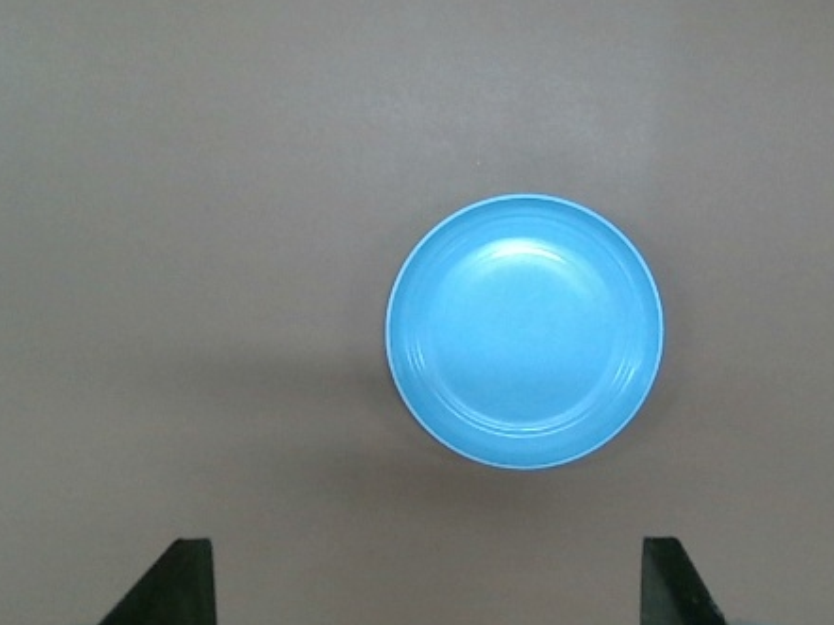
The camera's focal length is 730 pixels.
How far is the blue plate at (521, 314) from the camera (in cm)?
52.0
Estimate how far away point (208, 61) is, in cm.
52.6
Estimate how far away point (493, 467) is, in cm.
55.1
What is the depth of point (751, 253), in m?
0.544
